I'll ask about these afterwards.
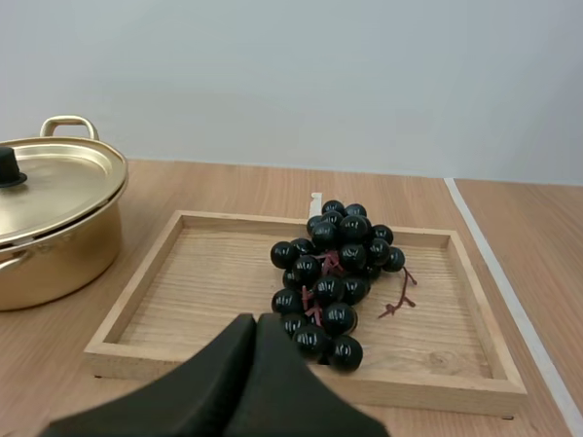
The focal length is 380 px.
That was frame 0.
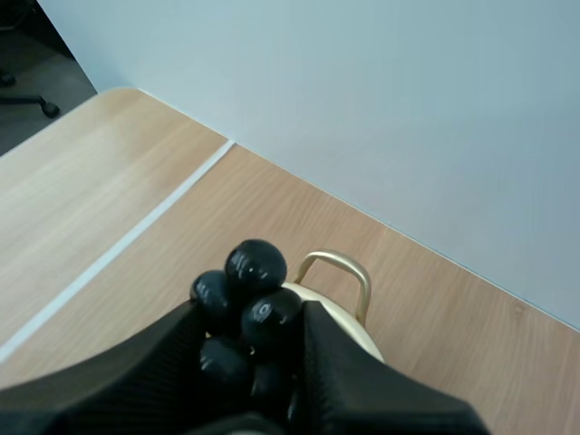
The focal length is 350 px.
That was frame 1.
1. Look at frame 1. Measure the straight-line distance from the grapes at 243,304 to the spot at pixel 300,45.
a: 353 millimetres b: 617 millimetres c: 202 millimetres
c
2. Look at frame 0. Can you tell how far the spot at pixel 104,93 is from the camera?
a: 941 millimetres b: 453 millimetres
b
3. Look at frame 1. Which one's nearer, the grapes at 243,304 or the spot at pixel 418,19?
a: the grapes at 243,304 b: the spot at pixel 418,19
a
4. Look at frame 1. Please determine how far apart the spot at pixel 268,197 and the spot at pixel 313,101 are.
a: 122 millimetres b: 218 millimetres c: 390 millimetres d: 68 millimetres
a
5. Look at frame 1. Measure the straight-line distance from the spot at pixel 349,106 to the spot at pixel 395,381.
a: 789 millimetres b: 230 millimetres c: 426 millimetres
b
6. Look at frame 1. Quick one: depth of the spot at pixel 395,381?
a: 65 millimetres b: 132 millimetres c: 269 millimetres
a
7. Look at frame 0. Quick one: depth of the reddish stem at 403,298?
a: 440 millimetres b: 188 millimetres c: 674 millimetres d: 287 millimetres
d
